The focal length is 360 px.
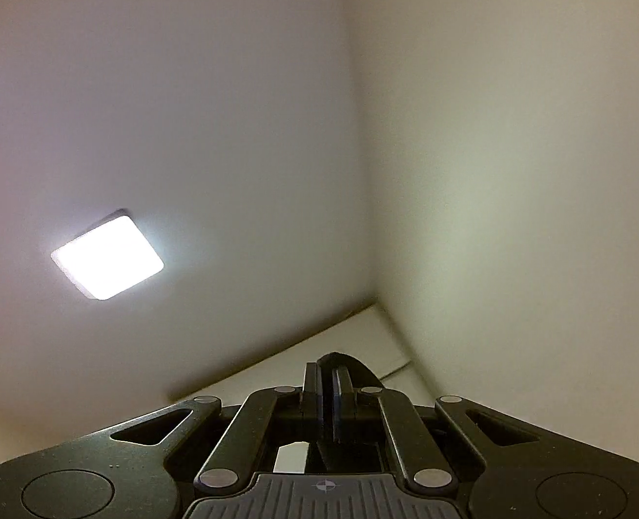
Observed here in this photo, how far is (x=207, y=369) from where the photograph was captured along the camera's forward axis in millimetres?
2476

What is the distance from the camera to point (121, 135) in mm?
1241

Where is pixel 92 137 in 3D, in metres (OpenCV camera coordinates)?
(-0.873, -0.491, 1.187)

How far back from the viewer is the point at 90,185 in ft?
4.29

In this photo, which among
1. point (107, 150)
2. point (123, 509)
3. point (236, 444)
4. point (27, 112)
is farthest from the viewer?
point (107, 150)

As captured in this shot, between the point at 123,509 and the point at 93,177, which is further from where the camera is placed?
the point at 93,177

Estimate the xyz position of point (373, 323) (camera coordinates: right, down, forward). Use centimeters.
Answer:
(39.8, 47.0, 267.4)

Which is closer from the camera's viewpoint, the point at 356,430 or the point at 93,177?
the point at 356,430

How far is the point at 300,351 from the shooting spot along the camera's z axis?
8.810 ft

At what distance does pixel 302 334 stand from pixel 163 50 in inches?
80.60

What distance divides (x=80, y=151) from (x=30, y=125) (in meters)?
0.25

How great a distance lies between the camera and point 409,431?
7.0 cm

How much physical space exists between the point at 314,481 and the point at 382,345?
2.60m

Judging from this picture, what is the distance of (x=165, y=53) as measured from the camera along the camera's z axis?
110.3 cm

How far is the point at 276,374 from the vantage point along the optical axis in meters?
2.60

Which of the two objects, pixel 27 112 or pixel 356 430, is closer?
pixel 356 430

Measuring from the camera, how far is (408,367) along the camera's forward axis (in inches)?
95.50

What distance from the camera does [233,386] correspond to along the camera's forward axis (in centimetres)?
261.2

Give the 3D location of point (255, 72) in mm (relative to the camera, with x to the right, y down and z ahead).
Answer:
(-247, -731, 1300)

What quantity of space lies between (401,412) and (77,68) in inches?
57.27

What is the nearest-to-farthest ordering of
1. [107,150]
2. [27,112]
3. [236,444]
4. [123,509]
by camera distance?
[123,509] < [236,444] < [27,112] < [107,150]

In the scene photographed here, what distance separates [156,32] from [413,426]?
4.621 ft

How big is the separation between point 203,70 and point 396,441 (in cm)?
144.0
